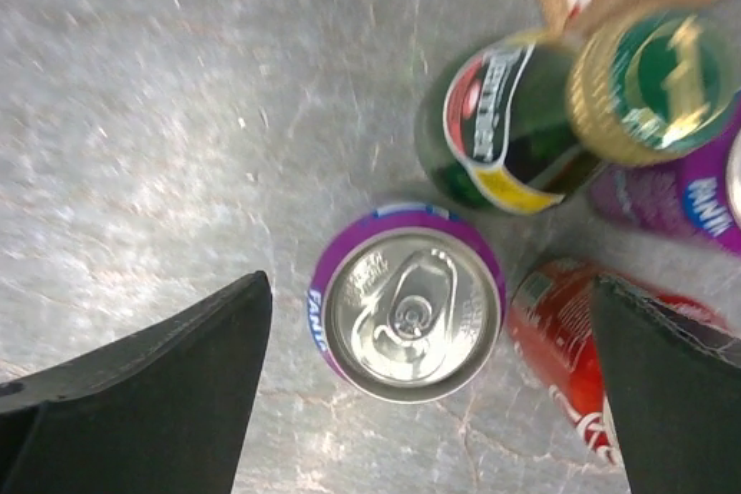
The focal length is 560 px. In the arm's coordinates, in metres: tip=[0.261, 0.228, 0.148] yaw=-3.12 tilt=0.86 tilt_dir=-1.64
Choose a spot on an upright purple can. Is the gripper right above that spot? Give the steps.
Upright purple can: at (404, 322)
Spot straight below the gripper: (425, 286)
Error right in the image ≈ -0.006 m
Error up in the image ≈ -0.010 m
Image right, in the arm's axes = (cos(yaw), sin(yaw)) = (cos(-3.12), sin(-3.12)) = (-1.000, -0.022)
Image up, in the arm's axes = (-sin(yaw), cos(yaw)) = (0.022, -1.000)
Move = error right × image right + error up × image up = -0.006 × (-1.000, -0.022) + (-0.010) × (0.022, -1.000) = (0.006, 0.010) m
Target = tip + move = (0.261, 0.228) + (0.006, 0.010) = (0.267, 0.238) m
Length of the move = √(0.006² + 0.010²) = 0.012 m
Lined up (within 0.02 m)? 0.012 < 0.02, so yes
